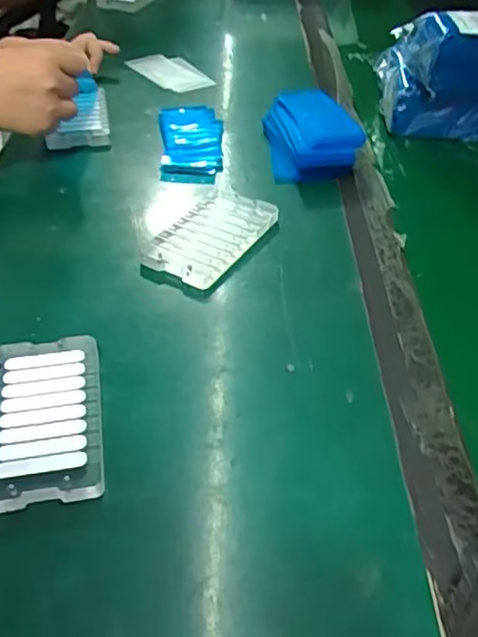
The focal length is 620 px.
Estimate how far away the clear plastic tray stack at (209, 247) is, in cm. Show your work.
Edge pixels: (162, 273), (266, 201)
Real size ≈ 10.8 cm
Size in pixels = sqrt((266 - 162)^2 + (273 - 201)^2) = 126 px
Depth = focal length * real size / size in pixels = 620 * 10.8 / 126 = 53.1 cm
